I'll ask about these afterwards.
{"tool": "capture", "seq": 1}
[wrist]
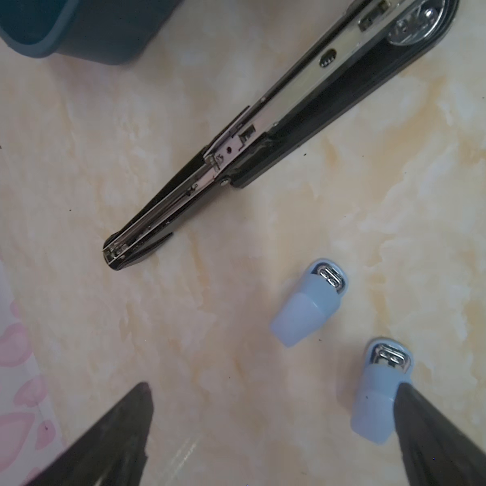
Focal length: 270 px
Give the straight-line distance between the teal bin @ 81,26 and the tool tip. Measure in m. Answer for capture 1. roughly 0.207 meters
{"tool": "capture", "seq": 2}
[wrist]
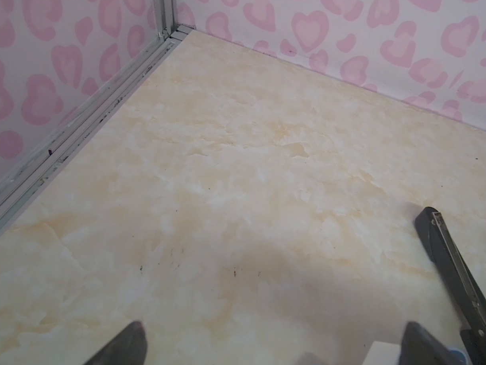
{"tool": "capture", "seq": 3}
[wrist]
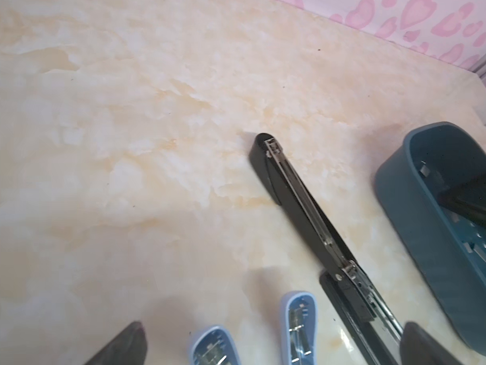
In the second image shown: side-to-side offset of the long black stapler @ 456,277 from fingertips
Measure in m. 0.219 meters right
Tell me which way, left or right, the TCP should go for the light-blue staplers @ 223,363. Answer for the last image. left
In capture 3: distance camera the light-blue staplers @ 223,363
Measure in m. roughly 0.172 meters
